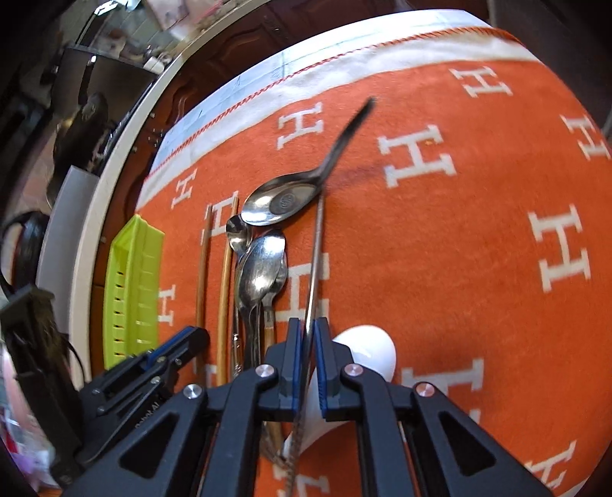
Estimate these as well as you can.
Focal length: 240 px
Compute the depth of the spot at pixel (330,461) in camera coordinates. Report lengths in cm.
10.8 cm.
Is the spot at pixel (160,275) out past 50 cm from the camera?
No.
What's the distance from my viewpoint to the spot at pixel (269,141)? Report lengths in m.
0.198 m.
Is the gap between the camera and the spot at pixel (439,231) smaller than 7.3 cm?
No.
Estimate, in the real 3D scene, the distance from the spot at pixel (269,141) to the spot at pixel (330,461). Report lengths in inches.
10.3 in.
